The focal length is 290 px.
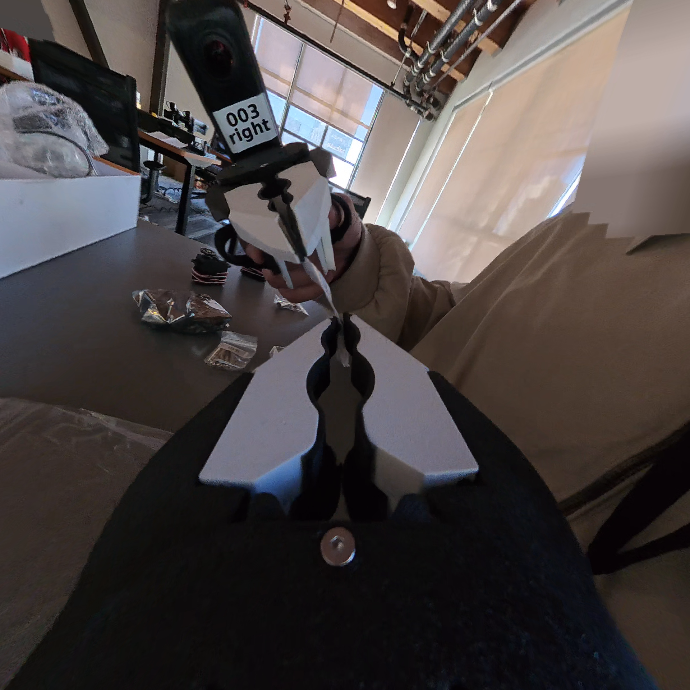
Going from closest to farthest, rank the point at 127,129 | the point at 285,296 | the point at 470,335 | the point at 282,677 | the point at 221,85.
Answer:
the point at 282,677 → the point at 221,85 → the point at 285,296 → the point at 470,335 → the point at 127,129

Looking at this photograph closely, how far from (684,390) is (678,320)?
43mm

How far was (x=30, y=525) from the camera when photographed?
13.8 cm

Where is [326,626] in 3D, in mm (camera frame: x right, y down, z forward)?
(-3, 40, 41)

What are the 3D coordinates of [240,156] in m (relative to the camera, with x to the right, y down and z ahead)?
(-0.083, -0.150, 0.230)

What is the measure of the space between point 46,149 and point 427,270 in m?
3.728

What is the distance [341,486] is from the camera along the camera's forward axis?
22.9 centimetres

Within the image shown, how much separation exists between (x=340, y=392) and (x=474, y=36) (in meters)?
5.341

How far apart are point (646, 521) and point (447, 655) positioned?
18.5cm

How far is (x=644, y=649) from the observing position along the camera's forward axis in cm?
13.7

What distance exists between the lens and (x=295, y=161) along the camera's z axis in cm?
20.4

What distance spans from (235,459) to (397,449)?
0.039m

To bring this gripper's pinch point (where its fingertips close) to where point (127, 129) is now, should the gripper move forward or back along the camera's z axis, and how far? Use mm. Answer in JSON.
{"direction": "forward", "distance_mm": 1475}

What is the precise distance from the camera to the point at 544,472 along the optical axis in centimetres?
18.7

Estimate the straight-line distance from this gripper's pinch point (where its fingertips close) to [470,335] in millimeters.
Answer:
190

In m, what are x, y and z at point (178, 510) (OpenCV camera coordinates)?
(-0.034, 0.033, 0.058)

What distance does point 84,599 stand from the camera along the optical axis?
0.047m

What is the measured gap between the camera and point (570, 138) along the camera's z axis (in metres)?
2.128

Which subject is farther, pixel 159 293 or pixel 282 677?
pixel 159 293

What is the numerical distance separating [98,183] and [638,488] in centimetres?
58.3

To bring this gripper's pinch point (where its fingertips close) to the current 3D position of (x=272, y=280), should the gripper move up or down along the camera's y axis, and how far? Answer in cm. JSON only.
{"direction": "up", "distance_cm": 4.0}

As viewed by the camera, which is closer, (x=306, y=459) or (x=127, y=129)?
(x=306, y=459)

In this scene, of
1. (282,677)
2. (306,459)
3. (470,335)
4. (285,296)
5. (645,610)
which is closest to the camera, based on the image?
(282,677)

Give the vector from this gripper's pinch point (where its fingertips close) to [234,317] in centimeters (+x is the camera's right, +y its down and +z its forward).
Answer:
(-14.5, -2.2, 22.7)

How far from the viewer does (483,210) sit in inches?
115.77

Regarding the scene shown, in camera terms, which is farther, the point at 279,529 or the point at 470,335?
the point at 470,335

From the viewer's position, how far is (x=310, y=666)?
0.125ft
